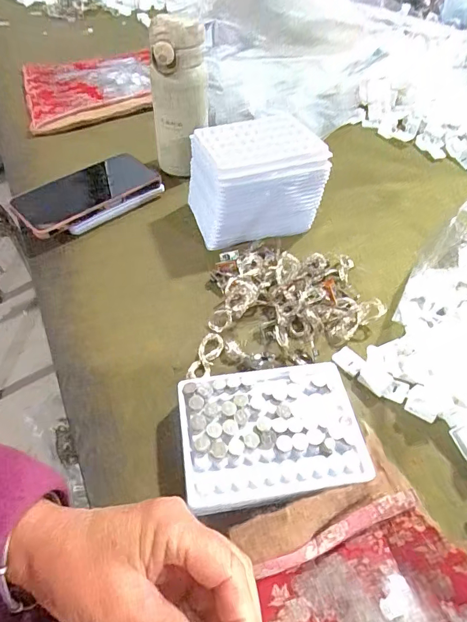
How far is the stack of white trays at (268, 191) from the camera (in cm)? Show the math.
Edges: (189, 179), (328, 178)
Real span ≈ 16.1 cm
Span in the image = √((328 − 189)² + (179 − 178)²) = 139 px
Focal length ≈ 420 px
Depth = focal length × real span ÷ span in the image = 420 × 16.1 ÷ 139 = 48.6 cm
